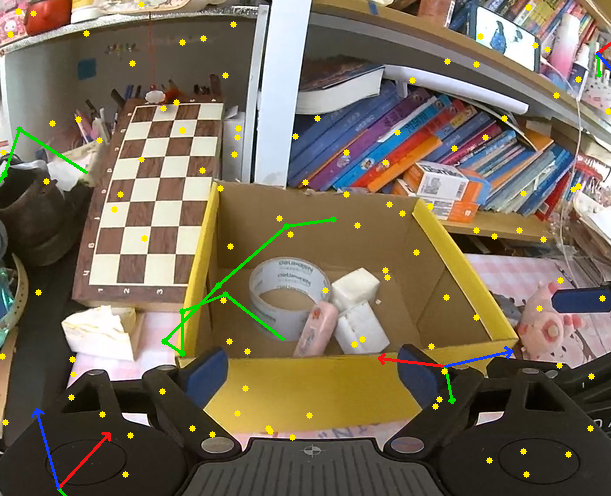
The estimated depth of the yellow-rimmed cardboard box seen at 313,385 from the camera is 18.8 cm.
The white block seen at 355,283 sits 34.1 cm from the camera.
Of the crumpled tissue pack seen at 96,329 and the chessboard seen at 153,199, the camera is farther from the chessboard.
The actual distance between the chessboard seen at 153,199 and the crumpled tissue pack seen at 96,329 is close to 15.0 cm.
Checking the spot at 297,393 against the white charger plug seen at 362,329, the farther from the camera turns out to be the white charger plug seen at 362,329.
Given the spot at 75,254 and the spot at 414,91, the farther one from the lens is the spot at 414,91.
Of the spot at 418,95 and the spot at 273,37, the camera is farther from the spot at 418,95.
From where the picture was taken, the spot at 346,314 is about 29.2 cm away.
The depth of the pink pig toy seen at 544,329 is 30.7 cm.
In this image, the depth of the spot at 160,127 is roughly 36.3 cm.
